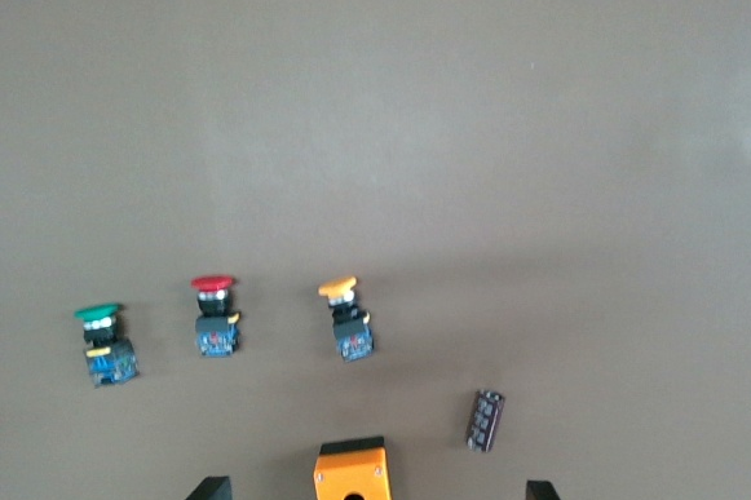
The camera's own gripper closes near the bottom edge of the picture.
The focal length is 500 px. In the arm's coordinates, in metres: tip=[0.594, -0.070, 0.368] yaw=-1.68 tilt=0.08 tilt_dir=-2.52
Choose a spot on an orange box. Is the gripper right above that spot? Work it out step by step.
Orange box: pixel (352, 479)
Where the gripper would land: (383, 306)
Error right in the image ~ -0.036 m
Error up in the image ~ -0.166 m
Image right, in the arm's axes = (cos(yaw), sin(yaw)) = (cos(-1.68), sin(-1.68)) = (-0.109, -0.994)
Image up, in the arm's axes = (-sin(yaw), cos(yaw)) = (0.994, -0.109)
Move = error right * image right + error up * image up = -0.036 * (-0.109, -0.994) + (-0.166) * (0.994, -0.109) = (-0.161, 0.054) m
Goal = tip + move = (0.594, -0.070) + (-0.161, 0.054) = (0.433, -0.016) m
Distance to move = sqrt((-0.161)**2 + 0.054**2) = 0.170 m
Lined up (within 0.02 m)? 0.170 >= 0.02, so no
